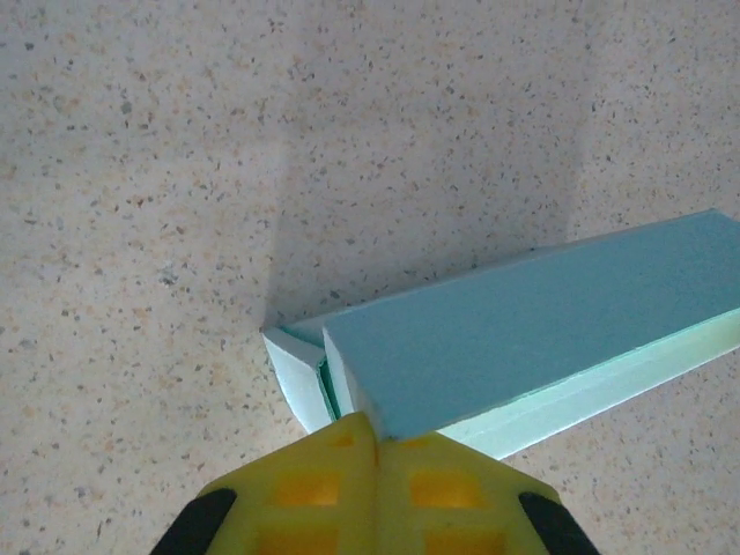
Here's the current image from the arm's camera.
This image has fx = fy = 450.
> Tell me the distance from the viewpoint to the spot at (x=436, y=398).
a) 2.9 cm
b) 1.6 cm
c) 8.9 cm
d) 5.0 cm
c
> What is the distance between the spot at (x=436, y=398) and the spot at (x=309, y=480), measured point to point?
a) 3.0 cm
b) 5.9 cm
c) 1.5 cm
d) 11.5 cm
a
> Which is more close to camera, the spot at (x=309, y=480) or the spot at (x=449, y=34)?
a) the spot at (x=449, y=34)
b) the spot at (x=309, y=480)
b
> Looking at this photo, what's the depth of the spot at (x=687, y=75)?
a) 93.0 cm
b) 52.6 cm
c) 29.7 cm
c
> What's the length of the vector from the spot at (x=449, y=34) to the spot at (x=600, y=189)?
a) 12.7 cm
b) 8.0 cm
a
